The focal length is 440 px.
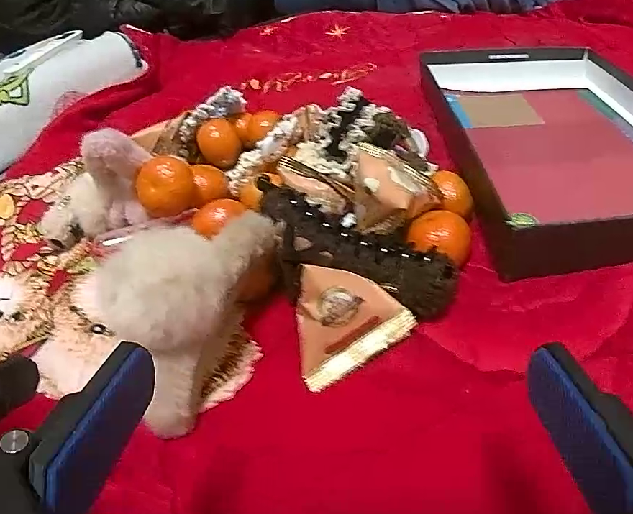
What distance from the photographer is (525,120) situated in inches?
13.86

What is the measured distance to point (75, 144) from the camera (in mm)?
434

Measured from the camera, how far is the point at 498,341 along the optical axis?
0.200 meters

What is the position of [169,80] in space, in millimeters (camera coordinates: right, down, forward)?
(-222, -256, 595)

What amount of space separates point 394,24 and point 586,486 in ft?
2.166

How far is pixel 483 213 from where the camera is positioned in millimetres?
250

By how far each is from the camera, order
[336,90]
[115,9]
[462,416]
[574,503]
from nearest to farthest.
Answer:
[574,503] → [462,416] → [336,90] → [115,9]

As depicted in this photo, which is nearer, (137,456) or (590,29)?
(137,456)

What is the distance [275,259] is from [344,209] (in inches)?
2.36

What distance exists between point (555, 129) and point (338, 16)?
0.454 metres

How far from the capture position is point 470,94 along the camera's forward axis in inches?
15.90

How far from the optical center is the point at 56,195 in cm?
34.8

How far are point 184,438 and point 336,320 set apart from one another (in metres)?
0.091

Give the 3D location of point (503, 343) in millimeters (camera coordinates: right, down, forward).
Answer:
(90, 44, 199)

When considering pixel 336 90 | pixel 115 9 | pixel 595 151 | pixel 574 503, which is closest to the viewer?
pixel 574 503

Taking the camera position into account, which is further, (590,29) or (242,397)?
(590,29)

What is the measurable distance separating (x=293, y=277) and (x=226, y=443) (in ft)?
0.311

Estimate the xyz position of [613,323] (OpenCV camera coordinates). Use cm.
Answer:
(15.3, 3.8, 19.1)

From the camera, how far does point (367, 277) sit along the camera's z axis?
22.2 centimetres

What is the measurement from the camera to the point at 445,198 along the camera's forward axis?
0.260 m

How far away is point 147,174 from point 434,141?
23.2cm

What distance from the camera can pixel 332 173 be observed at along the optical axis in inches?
11.07

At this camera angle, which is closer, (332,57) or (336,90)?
(336,90)
